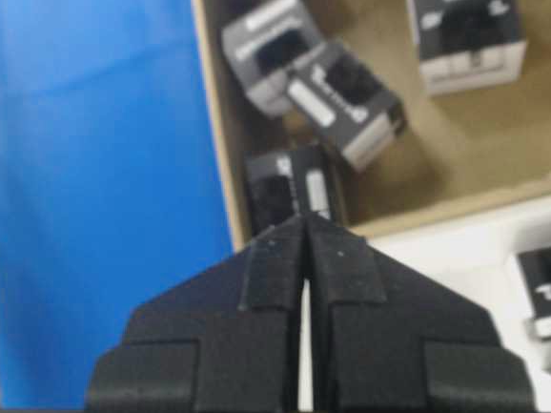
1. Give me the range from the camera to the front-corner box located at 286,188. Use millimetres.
Its depth is about 367 mm.
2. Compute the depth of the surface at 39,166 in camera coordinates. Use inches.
19 in from the camera.
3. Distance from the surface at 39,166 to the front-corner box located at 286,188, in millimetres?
roughly 222 mm
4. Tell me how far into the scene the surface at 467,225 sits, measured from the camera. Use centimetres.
I'd estimate 35 cm.
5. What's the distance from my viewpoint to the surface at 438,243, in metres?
That's 0.36 m.
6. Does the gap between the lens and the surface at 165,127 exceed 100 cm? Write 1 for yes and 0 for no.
0
